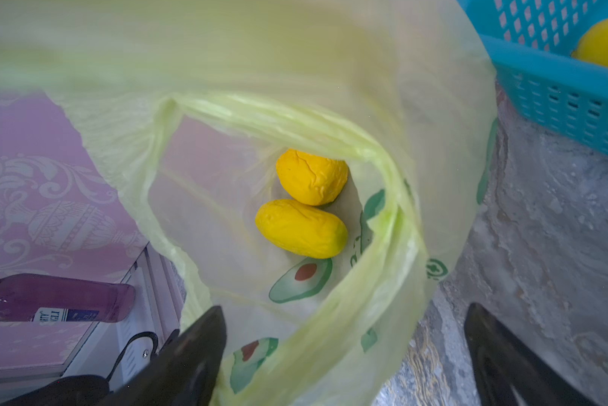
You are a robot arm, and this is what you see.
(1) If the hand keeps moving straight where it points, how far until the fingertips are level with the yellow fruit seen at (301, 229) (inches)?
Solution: 5.2 inches
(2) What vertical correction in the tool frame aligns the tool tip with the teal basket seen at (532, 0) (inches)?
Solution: Up 4.3 inches
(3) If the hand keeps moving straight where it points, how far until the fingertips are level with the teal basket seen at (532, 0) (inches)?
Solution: 5.9 inches
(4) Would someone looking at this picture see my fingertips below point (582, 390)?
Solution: No
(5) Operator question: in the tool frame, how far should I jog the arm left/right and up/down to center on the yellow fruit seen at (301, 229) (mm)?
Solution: Left 37 millimeters / down 66 millimeters
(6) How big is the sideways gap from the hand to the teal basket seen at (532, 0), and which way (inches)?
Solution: Right 5.5 inches
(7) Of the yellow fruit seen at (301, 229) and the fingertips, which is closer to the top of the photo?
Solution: The yellow fruit seen at (301, 229)
